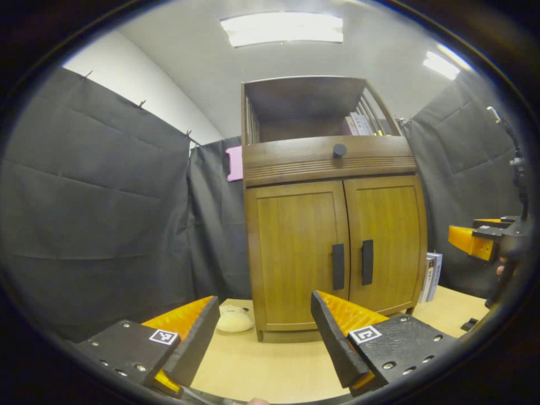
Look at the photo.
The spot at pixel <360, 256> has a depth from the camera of 0.545 m.
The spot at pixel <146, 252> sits 0.967 m from the camera.
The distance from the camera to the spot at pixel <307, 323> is 0.542 m.
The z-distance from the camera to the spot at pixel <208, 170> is 1.644 m.
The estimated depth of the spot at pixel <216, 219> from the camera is 1.516 m.
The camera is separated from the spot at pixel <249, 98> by 0.896 m.
